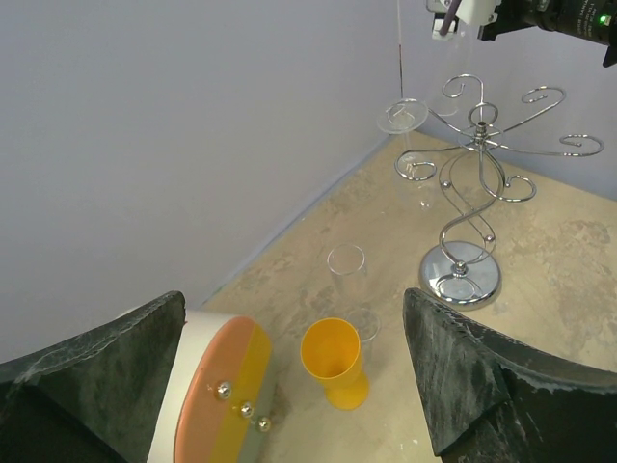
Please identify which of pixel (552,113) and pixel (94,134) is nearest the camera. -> Pixel (94,134)
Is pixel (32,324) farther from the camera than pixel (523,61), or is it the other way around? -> Pixel (523,61)
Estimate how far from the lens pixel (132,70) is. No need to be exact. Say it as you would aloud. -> Fifty-three centimetres
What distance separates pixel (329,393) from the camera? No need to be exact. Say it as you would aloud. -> Sixty-one centimetres
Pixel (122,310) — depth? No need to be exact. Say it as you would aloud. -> Sixty-eight centimetres
